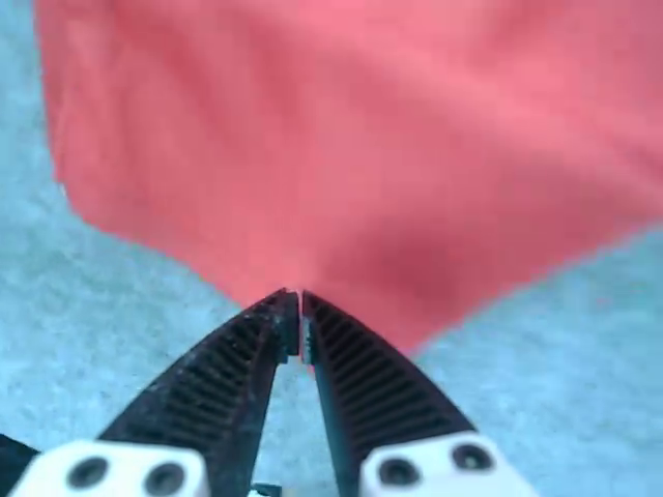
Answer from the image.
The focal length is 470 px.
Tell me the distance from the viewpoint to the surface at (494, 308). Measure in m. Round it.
0.14 metres or so.
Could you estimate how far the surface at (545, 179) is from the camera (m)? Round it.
Looks like 0.12 metres.
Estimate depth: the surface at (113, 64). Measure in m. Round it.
0.11 metres.
